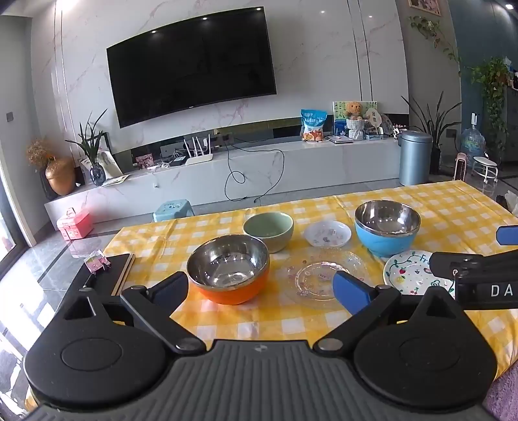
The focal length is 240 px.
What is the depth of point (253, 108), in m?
1.651
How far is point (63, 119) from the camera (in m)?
1.504
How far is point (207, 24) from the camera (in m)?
1.241
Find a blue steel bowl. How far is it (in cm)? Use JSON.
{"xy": [387, 225], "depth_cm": 41.7}
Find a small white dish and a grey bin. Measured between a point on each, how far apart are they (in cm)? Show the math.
Small white dish: pixel (322, 233), depth ≈ 49.5 cm
Grey bin: pixel (416, 143), depth ≈ 134.3 cm
Difference in the image plane ≈ 107.6 cm
Depth difference = 134.3 − 49.5 = 84.8 cm
Total distance = √(difference in the image plane² + depth difference²) = √(107.6² + 84.8²) = 137.0 cm
